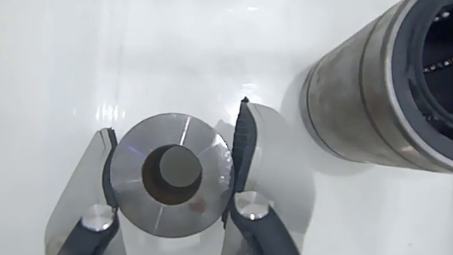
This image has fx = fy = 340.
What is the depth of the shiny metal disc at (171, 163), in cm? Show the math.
True span ≈ 3.7 cm
Edge pixels: (171, 113), (171, 237)
Span in pixels = 237 − 113 = 124 px
Distance = focal length × true span / span in pixels = 340 × 3.7 / 124 = 10.1 cm
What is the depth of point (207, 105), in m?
0.152
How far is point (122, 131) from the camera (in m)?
0.154
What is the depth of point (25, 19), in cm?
15.9
